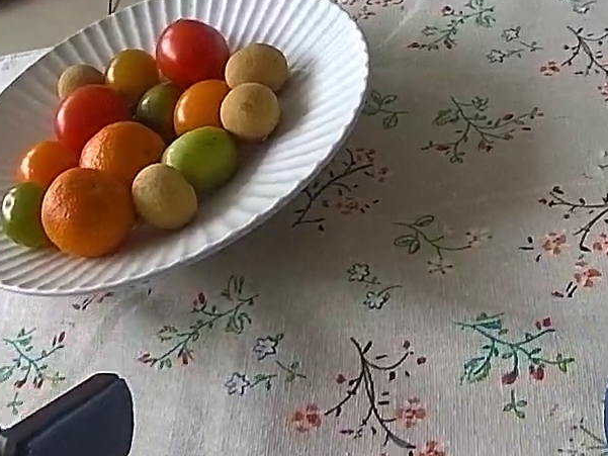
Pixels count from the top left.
- How wide does the hand have to open to take the red tomato near (191, 54)?
1: 35 millimetres
2: 21 millimetres
3: 60 millimetres
- 1
- What's the distance to the white ribbed plate from the camera position?
1: 340 millimetres
2: 566 millimetres
- 1
